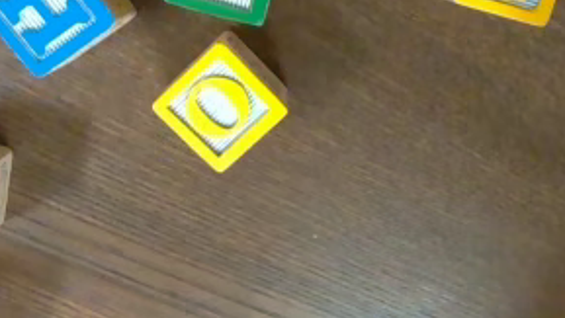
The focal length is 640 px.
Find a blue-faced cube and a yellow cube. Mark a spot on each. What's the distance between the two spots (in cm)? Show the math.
Blue-faced cube: pixel (53, 2), depth: about 18.0 cm
Yellow cube: pixel (221, 102), depth: about 19.3 cm
Gap across the image: about 5.3 cm
Depth gap = 19.3 - 18.0 = 1.3 cm
Total distance = sqrt(gap across the image^2 + depth gap^2) = sqrt(5.3^2 + 1.3^2) = 5.5 cm
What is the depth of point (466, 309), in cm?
25.6
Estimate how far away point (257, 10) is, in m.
0.186
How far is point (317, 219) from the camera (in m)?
0.240
